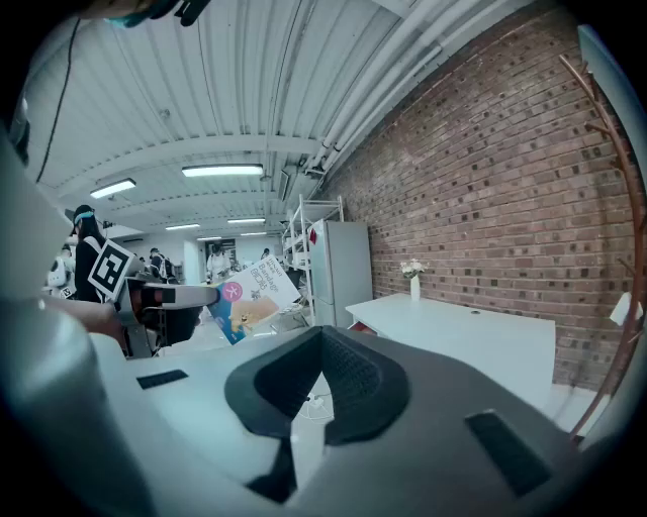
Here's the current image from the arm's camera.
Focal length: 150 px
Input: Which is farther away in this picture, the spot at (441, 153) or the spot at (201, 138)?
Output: The spot at (201, 138).
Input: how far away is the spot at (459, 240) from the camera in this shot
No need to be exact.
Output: 33 inches.
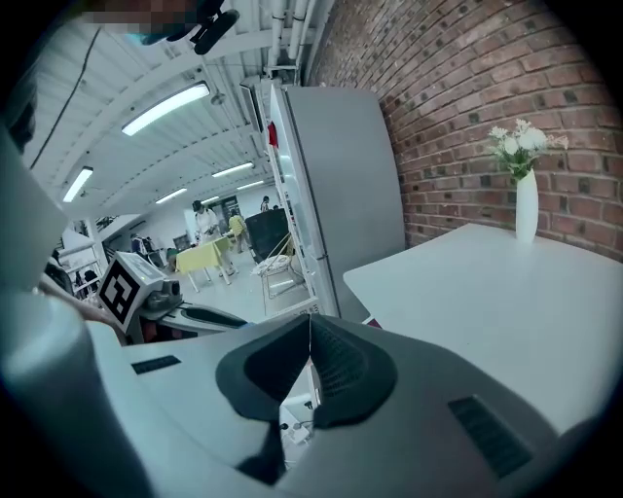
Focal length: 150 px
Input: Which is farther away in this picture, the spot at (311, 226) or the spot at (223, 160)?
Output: The spot at (223, 160).
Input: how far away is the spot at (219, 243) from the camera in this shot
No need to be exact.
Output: 93 inches.
